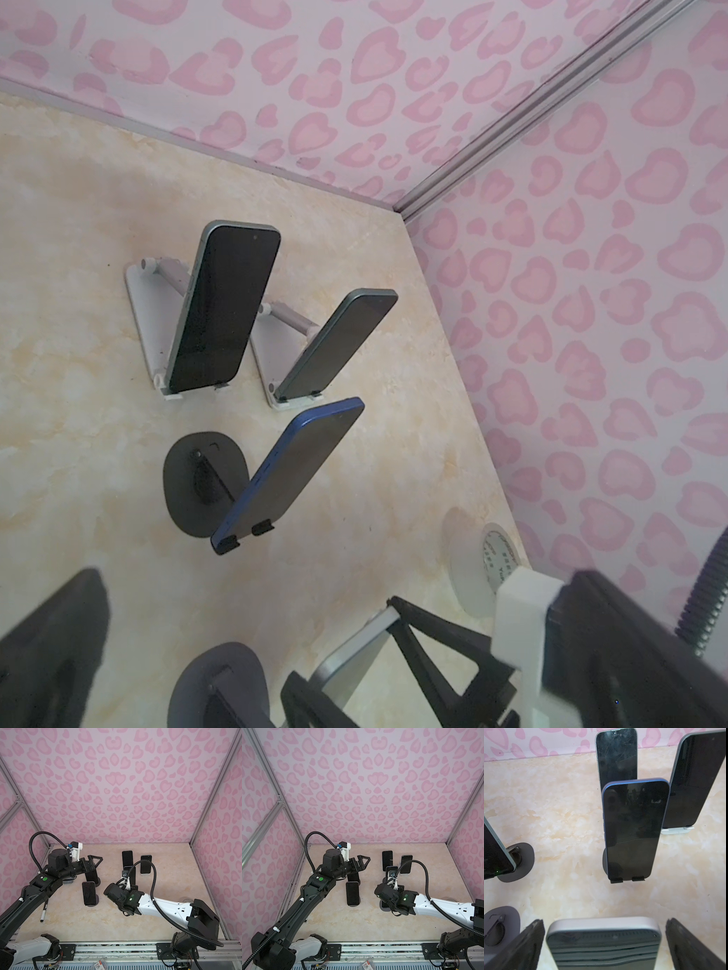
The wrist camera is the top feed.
Operator: How far is the phone stand at (213,692) from the tool's pointing line, up or down, in the wrist camera image in inches? Number only. Positive means up.
Robot: -11.3
Operator: How far forward of the tool tip is the phone stand at (213,692), along the tool axis in inches? Number only.
Robot: 5.1
Operator: Say whether the arm needs to shift left or right to align with the phone stand at (213,692).
Robot: left
